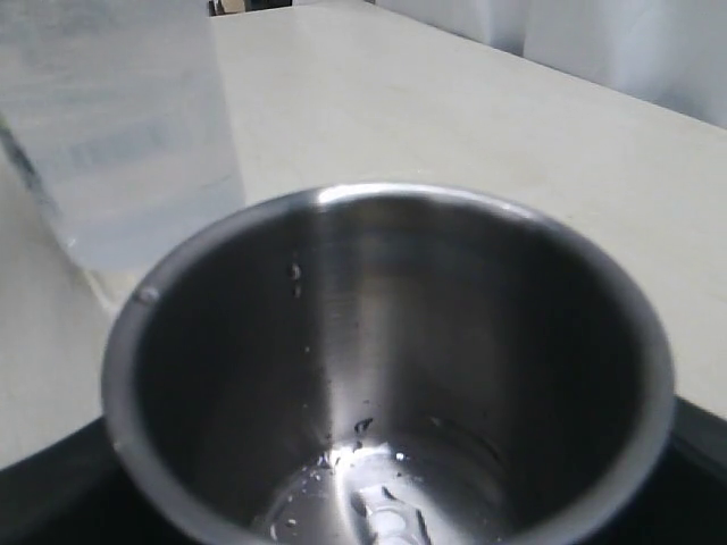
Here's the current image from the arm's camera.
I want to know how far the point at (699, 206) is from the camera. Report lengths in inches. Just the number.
10.2
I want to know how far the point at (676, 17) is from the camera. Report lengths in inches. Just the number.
13.5
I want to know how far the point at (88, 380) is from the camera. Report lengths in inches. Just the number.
6.6
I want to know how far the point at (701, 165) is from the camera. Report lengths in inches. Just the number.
11.5
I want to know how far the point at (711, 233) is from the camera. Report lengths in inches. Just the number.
9.5
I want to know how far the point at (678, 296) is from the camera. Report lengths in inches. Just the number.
8.1
